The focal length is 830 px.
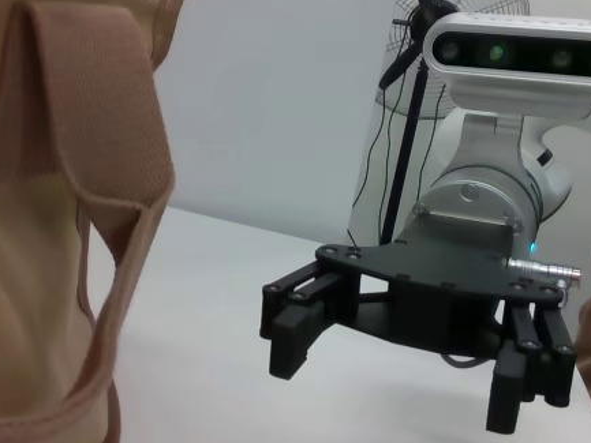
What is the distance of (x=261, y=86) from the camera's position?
83.5 cm

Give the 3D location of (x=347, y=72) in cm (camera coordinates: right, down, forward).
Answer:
(5.2, -14.8, 82.3)

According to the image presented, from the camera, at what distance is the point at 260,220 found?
0.87 m

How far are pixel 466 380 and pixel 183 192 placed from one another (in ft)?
1.34

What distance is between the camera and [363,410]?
493mm

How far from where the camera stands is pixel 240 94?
0.84 meters

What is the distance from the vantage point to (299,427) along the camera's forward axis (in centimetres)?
45.8

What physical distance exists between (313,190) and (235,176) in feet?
0.27

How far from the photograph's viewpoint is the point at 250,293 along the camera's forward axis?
65.4 centimetres

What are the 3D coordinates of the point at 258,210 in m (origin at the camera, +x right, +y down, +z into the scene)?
(-0.038, -0.011, 0.866)

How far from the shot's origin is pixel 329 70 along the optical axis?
2.702 ft

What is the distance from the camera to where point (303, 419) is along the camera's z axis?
1.535 ft

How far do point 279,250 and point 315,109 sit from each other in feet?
0.50

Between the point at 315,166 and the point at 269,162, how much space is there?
0.05 m

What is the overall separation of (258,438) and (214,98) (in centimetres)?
47.4

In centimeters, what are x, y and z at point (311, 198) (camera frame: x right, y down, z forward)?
(1.7, -2.4, 85.7)

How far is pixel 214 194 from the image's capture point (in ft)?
2.85

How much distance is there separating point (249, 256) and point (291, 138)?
0.16 metres
